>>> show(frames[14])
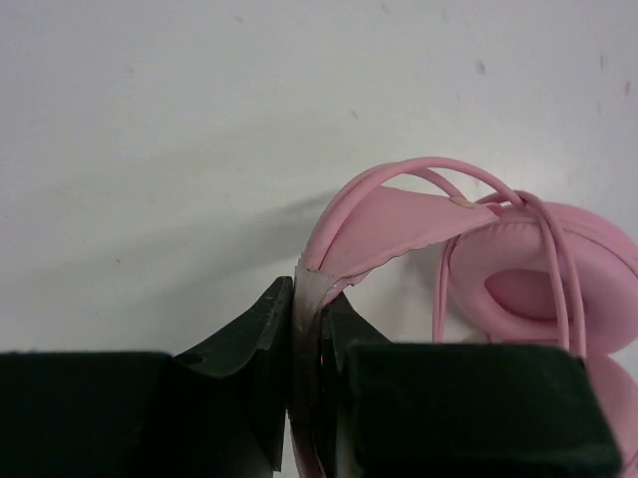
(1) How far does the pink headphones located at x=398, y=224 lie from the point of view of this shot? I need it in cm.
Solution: 13.3 cm.
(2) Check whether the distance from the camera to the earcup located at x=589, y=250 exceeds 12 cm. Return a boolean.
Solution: True
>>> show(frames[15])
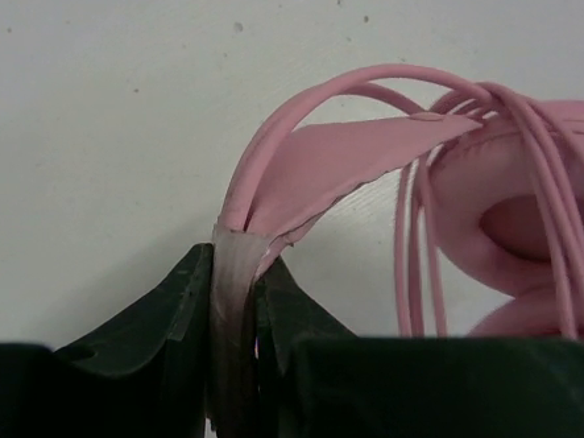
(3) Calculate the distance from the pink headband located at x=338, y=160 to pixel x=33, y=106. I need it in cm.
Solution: 31.4 cm.
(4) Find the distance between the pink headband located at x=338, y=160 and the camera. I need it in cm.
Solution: 15.4 cm.
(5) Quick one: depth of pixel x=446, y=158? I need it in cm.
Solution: 21.7 cm.
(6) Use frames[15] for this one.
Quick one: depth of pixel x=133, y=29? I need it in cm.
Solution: 39.7 cm.
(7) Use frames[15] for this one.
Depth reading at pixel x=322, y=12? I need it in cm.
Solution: 42.6 cm.
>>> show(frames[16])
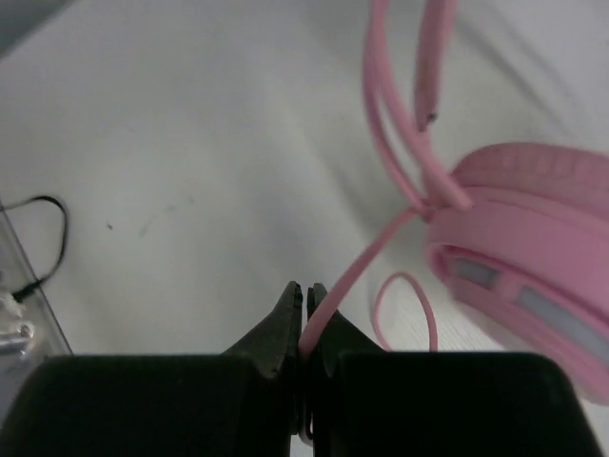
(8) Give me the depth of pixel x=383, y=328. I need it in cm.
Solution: 29.8 cm.
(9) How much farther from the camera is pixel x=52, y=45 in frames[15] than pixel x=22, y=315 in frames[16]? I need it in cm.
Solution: 5.1 cm.
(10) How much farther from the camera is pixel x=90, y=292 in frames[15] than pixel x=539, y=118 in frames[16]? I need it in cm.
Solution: 6.9 cm.
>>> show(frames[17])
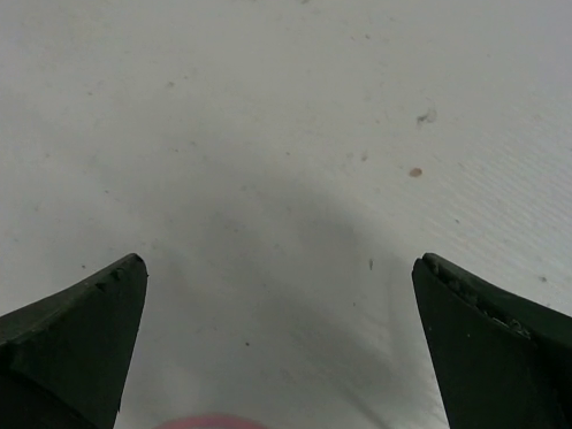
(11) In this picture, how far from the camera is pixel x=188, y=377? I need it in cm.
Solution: 20.0 cm.
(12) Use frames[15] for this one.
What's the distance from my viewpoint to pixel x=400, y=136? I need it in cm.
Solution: 16.3 cm.
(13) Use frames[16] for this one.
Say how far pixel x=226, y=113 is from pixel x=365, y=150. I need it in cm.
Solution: 13.3 cm.
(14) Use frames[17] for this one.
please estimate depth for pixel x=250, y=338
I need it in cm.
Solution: 20.0 cm.
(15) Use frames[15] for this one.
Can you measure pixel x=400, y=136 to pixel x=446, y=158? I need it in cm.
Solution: 6.1 cm.
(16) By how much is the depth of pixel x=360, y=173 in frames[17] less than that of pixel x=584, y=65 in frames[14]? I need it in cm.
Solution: 6.4 cm.
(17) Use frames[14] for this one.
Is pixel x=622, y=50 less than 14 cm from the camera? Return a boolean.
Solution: False
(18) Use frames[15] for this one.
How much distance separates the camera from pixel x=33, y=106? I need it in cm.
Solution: 37.6 cm.
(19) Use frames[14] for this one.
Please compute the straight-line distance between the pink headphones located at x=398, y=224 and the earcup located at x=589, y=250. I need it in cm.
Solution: 11.6 cm.
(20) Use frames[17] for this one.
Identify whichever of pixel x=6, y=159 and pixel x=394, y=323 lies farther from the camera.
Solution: Pixel x=6, y=159.
